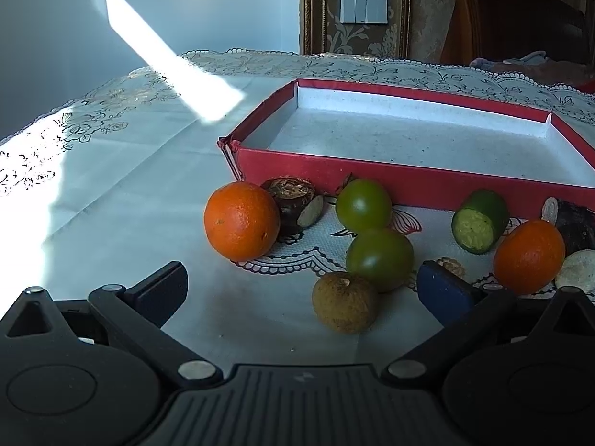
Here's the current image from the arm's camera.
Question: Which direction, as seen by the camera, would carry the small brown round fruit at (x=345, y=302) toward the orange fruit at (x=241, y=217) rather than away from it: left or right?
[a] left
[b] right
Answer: a

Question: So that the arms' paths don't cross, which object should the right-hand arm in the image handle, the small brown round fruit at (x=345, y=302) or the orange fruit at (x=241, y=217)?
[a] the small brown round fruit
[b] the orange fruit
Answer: a

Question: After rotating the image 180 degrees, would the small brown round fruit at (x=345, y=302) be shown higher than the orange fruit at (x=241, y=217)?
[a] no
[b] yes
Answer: b

